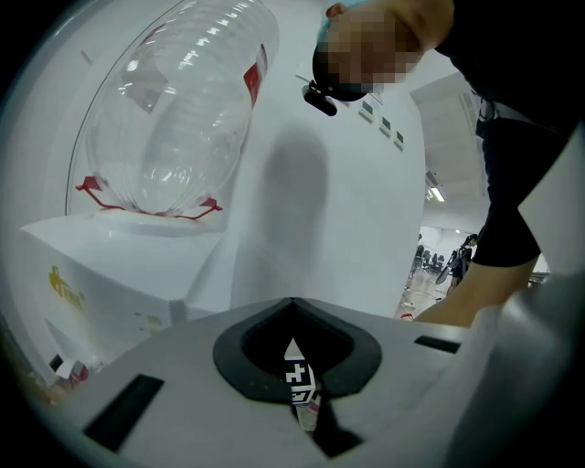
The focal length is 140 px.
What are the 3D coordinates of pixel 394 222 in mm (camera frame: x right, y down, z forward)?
(492, -49, 574)

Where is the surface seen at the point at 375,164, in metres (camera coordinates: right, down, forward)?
(0.339, -0.281, 0.479)

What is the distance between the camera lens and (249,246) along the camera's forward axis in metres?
0.35

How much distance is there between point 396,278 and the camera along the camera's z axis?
65.6 cm

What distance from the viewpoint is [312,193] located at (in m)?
0.40

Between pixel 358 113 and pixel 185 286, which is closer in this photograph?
pixel 185 286

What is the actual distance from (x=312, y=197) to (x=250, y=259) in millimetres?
249

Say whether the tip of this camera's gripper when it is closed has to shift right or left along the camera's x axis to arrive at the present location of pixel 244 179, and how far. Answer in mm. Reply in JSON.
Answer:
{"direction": "left", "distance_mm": 128}

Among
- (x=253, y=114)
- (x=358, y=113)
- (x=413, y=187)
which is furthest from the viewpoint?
(x=413, y=187)

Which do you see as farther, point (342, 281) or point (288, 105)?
point (342, 281)

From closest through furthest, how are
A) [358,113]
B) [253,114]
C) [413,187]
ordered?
[253,114]
[358,113]
[413,187]

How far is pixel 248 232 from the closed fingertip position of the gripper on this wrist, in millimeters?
273

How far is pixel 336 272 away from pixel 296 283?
158 millimetres

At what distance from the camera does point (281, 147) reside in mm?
344

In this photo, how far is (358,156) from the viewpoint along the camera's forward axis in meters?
0.44

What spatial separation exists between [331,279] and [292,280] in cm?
15.1

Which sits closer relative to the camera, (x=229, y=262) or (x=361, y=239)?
(x=229, y=262)

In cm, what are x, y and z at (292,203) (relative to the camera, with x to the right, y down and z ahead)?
(-0.1, -8.2, 38.1)

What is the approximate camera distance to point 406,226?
2.049ft

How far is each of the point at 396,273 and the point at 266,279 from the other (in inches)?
28.08

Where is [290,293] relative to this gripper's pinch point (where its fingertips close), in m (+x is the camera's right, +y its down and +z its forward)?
(-0.014, 0.144, 0.312)

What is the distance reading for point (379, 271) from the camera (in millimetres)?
577

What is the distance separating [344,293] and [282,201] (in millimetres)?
429

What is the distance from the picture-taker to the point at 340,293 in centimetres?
50.1

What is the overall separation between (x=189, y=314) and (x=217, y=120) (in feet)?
1.59

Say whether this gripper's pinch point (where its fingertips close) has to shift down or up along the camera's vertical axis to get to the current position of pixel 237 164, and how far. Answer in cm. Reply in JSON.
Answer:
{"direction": "up", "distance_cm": 22.2}

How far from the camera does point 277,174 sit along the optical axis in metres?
0.35
